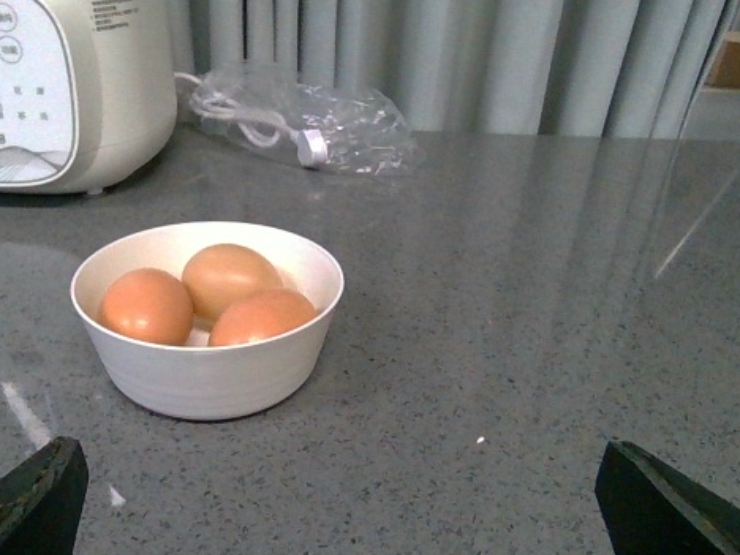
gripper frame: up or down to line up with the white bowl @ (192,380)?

You'd move down.

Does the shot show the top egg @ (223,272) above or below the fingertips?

The top egg @ (223,272) appears above the fingertips in the shot.

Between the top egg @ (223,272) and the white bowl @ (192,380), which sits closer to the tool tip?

Closer one's the white bowl.

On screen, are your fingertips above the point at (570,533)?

Yes.

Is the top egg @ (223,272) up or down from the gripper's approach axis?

You'd move down.

